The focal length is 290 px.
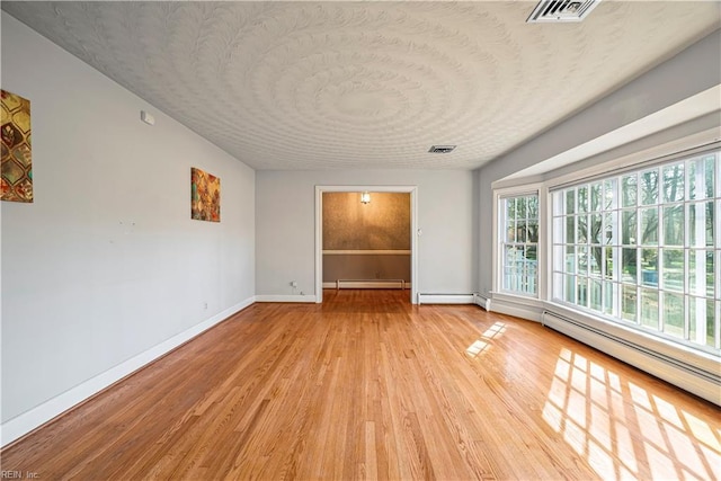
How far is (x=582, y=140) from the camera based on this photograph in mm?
2947

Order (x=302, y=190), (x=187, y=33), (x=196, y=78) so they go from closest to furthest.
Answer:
(x=187, y=33) → (x=196, y=78) → (x=302, y=190)

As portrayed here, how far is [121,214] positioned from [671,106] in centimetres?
447

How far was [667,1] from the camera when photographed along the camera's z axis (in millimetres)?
1621

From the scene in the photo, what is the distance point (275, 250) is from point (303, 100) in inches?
139

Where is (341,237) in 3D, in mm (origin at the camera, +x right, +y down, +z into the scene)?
(-511, -93, 7988)

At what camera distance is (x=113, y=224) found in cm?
250

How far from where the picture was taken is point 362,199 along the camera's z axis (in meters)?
7.33

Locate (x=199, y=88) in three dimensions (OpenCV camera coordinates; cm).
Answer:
(-141, -133, 255)

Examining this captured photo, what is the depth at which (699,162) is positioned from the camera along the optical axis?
245cm

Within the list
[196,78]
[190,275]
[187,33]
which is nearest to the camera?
[187,33]

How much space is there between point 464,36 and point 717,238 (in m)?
2.56

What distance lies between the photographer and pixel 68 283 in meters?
2.11

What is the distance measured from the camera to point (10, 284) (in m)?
1.76

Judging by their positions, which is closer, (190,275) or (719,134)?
(719,134)

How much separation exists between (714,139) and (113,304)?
4.99 m

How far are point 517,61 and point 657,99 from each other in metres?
1.10

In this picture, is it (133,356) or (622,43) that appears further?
(133,356)

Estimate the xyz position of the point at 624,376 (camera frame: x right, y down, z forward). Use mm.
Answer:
(2382, 1229, 2619)

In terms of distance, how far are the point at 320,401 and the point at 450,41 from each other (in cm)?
274

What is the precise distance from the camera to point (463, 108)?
293cm

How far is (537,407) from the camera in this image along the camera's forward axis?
214 cm

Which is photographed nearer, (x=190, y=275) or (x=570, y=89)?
(x=570, y=89)
